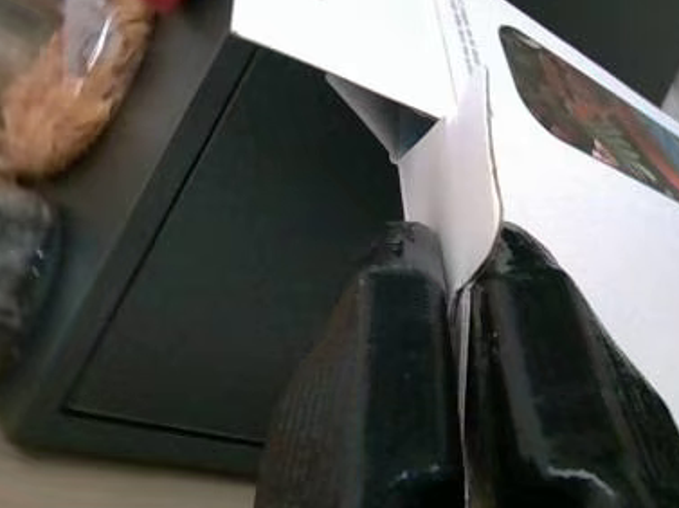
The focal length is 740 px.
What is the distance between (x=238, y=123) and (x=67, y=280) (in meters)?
0.12

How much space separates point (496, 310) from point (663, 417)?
0.02 metres

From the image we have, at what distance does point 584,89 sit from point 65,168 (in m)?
0.32

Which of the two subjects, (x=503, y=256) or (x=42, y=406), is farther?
(x=42, y=406)

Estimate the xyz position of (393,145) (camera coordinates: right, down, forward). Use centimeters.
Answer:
(0.8, -1.7, 10.9)

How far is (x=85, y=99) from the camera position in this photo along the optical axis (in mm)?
380

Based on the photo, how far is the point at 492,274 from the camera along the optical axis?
76 mm

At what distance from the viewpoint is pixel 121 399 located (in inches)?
14.81

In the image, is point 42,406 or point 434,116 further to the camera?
point 42,406

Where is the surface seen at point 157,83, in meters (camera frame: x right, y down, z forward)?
(-0.089, -0.085, 0.361)

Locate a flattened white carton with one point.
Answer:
(656,299)

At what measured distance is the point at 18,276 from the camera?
37.5 cm

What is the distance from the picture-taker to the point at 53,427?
0.37 metres

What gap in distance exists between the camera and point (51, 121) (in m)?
0.38

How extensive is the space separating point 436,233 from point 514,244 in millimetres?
14

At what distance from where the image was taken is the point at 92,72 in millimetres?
379

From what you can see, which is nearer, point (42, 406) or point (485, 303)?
point (485, 303)

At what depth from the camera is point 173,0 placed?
36.8 centimetres
